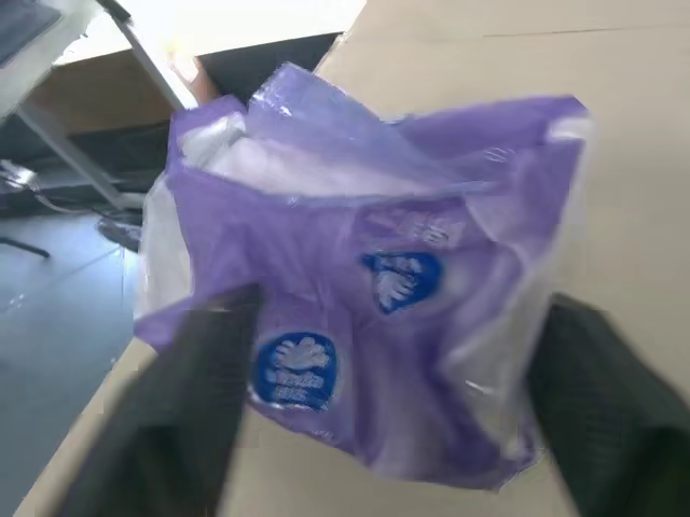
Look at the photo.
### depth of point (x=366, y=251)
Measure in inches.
The z-distance from the camera to point (x=366, y=251) is 3.5 inches.

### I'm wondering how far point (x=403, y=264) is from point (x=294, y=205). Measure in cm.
distance from point (x=294, y=205) to point (x=403, y=264) is roughly 3.0 centimetres

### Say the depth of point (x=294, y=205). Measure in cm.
From the viewpoint of this photo, point (x=294, y=205) is 9.8 centimetres away.

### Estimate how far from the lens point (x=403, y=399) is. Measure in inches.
In camera coordinates, point (x=403, y=399) has a depth of 3.4 inches.

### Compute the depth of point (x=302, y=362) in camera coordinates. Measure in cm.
Point (x=302, y=362) is at a depth of 10.0 centimetres.

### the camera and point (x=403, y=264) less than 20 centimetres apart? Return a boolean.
true

